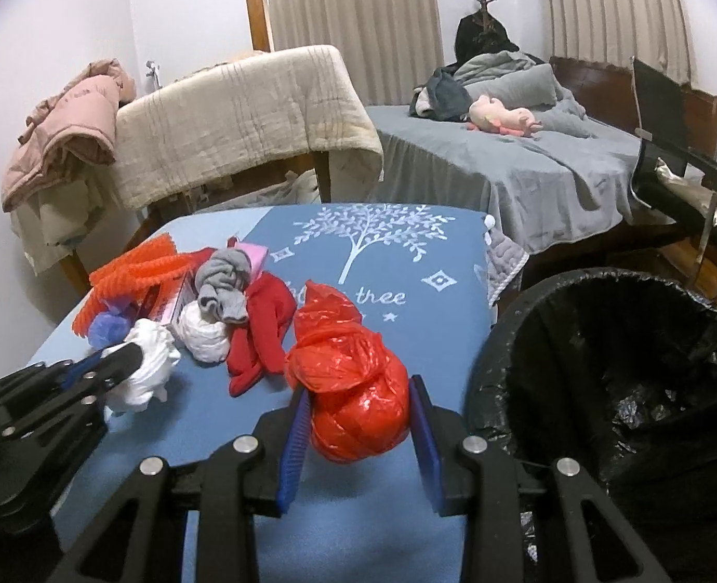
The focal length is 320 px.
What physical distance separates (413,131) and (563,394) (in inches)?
47.49

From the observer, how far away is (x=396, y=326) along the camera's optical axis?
10.14 inches

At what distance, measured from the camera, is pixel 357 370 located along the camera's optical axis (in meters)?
0.108

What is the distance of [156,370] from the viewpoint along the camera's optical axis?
171 mm

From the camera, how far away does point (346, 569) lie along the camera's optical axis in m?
0.118

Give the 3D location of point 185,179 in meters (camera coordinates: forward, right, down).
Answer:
(0.660, -0.419, -0.277)

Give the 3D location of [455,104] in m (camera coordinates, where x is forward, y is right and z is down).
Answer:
(1.380, 0.492, -0.969)

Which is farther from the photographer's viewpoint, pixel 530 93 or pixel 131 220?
pixel 131 220

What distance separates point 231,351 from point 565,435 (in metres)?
0.302

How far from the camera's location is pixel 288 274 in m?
0.339

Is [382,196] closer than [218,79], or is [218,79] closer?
[218,79]

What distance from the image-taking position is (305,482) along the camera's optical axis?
0.163 metres

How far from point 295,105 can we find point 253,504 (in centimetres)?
76.7

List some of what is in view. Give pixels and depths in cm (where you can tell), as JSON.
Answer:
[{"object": "red plastic bag", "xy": [354, 383], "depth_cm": 10.4}, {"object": "bed", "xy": [515, 149], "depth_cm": 82.9}, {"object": "pink jacket", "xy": [74, 118]}, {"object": "beige blanket", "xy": [240, 118], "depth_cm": 62.1}, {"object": "red gloves", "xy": [261, 331], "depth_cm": 22.8}, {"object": "blue table", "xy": [359, 550], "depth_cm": 12.8}]

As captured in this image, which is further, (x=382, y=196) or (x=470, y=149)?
(x=382, y=196)

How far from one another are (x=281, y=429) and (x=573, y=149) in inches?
50.66

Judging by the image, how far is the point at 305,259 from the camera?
35.9cm

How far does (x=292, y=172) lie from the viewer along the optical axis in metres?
2.215
